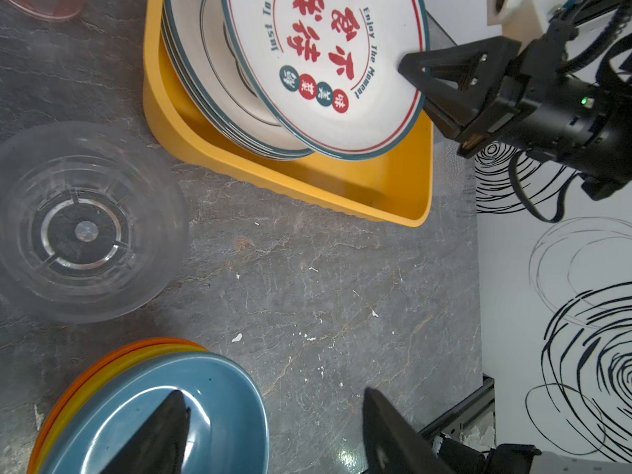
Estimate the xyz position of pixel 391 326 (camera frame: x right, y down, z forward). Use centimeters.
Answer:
(10.9, 12.5, 44.9)

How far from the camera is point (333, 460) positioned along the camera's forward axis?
1.137 feet

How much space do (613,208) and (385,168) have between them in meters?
0.50

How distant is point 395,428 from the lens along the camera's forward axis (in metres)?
0.08

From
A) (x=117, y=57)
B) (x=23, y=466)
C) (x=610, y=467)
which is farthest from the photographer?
(x=610, y=467)

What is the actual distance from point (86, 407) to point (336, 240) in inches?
11.55

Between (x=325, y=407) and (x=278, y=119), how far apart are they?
0.30m

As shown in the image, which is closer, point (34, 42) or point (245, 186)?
point (34, 42)

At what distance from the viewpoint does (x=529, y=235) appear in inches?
27.76

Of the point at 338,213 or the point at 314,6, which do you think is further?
the point at 338,213

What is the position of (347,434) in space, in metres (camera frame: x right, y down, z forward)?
(0.036, 0.230, 0.365)

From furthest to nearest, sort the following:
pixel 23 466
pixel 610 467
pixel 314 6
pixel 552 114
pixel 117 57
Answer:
1. pixel 610 467
2. pixel 552 114
3. pixel 314 6
4. pixel 117 57
5. pixel 23 466

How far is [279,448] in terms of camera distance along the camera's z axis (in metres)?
0.29

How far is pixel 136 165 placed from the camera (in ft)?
0.67

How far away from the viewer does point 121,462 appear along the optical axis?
2.26 inches

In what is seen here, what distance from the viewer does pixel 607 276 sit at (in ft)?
2.06

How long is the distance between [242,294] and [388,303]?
0.831 ft

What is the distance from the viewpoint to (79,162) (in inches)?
7.01

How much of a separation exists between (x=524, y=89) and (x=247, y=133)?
20.8cm

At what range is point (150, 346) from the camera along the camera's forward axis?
0.505ft

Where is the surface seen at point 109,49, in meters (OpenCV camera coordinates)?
(-0.155, -0.132, 0.195)

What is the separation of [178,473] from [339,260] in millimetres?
303

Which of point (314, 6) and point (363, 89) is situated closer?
point (314, 6)
